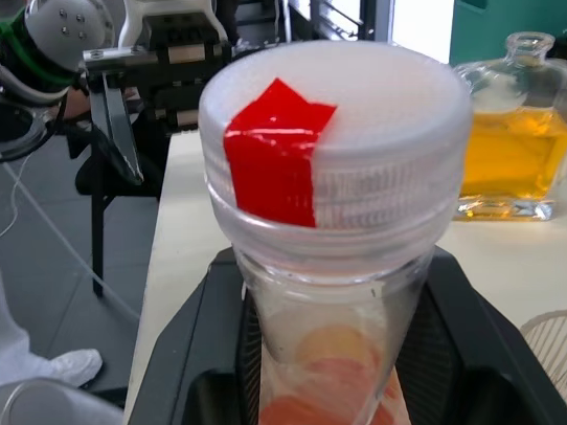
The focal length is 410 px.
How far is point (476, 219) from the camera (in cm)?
35.1
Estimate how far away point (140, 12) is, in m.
0.204
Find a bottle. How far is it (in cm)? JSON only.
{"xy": [534, 103], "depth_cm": 30.0}
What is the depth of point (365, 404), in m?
0.083
